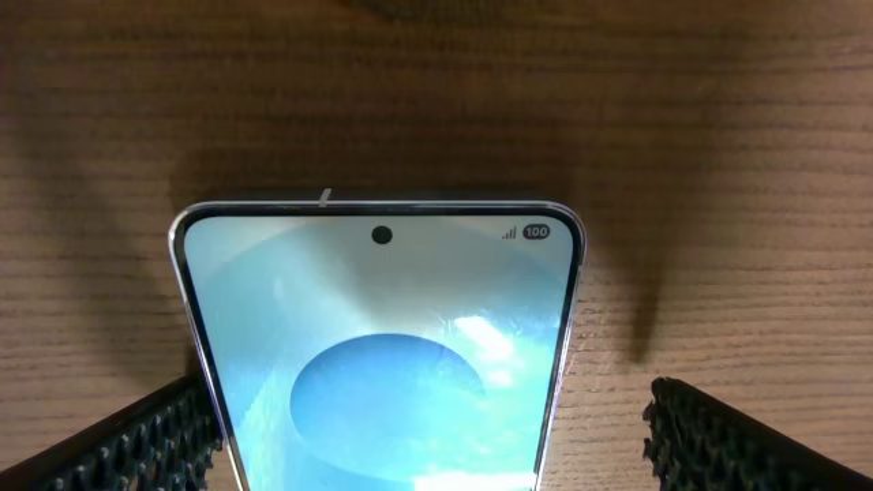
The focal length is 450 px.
To point right at the phone located at (x=379, y=308), I need to shift 1.0 cm left and 2.7 cm up.
From the lens, the phone located at (x=379, y=308) is about 8.0 cm away.
